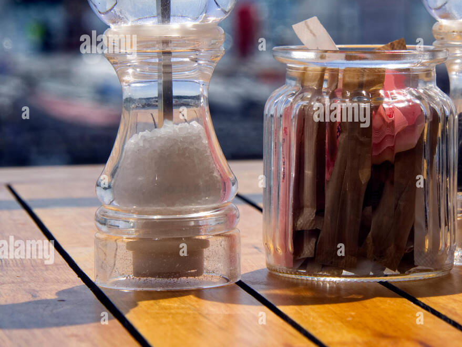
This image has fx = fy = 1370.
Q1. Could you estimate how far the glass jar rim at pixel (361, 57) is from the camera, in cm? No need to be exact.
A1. Looks like 52 cm.

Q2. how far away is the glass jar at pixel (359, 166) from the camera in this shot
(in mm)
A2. Its depth is about 520 mm.

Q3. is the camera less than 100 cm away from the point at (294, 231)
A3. yep

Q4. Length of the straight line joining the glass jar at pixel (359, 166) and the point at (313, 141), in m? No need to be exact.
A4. About 0.02 m apart.

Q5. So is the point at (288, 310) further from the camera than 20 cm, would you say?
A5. yep

